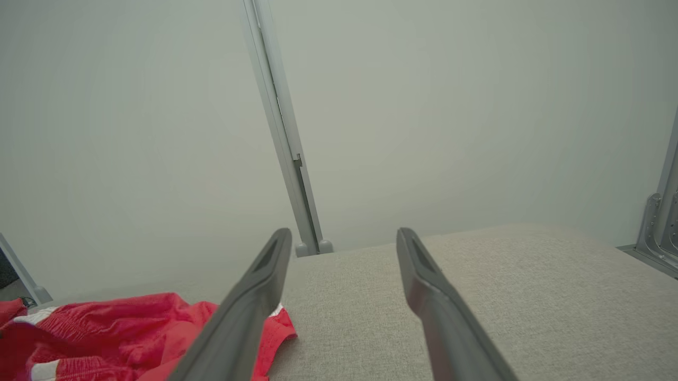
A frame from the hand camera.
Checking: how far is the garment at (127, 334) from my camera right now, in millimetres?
Approx. 278 mm

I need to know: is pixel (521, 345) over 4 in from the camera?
Yep

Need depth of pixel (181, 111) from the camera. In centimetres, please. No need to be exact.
Approx. 65 cm

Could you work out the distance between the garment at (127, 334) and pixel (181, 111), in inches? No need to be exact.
Approx. 22 in

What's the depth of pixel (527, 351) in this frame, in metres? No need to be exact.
Approx. 0.21 m

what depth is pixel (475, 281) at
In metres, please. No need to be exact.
Approx. 0.31 m

